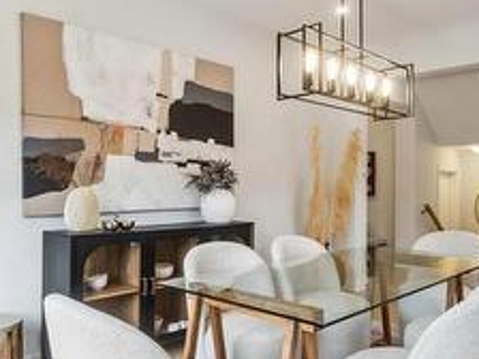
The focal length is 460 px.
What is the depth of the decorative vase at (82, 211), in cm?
265.6
